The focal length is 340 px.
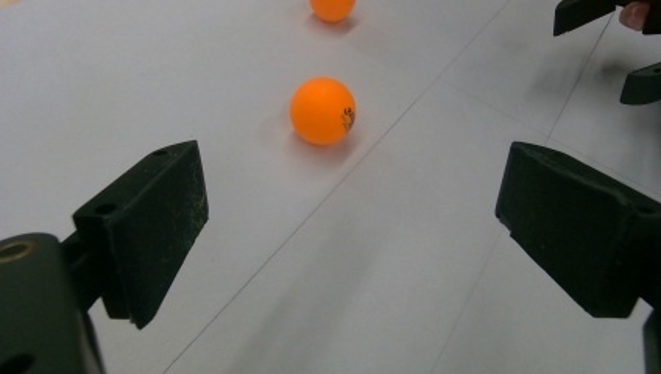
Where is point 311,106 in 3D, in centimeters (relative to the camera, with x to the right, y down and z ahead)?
(-1.1, -4.5, 18.8)

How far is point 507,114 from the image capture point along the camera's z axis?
0.832ft

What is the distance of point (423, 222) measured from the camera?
0.194 metres

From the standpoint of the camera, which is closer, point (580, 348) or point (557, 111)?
point (580, 348)

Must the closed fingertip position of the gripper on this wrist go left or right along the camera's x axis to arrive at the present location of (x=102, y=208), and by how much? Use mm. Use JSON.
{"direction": "left", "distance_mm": 49}

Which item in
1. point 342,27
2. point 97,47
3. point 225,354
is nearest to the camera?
point 225,354

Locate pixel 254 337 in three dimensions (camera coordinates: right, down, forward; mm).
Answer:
(-34, 67, 151)

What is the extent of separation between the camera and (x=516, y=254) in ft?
0.617

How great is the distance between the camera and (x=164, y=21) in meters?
0.273

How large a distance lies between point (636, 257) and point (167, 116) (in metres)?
0.232

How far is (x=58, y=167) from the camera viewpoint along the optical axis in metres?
0.188

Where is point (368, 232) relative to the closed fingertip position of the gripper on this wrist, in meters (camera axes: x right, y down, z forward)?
(0.016, 0.030, 0.078)

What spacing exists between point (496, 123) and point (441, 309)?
5.86 inches

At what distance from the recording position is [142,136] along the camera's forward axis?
0.206m

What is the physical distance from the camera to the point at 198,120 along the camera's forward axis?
218mm

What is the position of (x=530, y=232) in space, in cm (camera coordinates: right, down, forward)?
(5.1, 1.2, 8.5)

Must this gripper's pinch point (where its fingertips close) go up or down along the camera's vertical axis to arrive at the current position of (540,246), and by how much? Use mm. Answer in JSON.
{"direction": "down", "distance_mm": 19}

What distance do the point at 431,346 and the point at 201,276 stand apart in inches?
4.46

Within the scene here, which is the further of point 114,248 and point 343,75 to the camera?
point 343,75

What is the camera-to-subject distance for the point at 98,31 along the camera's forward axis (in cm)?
25.8

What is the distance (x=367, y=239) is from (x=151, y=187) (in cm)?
13.0

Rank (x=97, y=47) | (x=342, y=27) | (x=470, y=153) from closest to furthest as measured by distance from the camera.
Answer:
(x=470, y=153)
(x=97, y=47)
(x=342, y=27)

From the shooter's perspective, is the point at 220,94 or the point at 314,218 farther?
the point at 220,94

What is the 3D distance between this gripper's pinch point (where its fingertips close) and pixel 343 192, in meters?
0.092

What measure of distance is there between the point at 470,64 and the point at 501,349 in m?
0.222

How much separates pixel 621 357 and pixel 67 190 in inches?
11.57

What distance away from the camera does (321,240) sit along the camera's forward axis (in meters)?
0.180
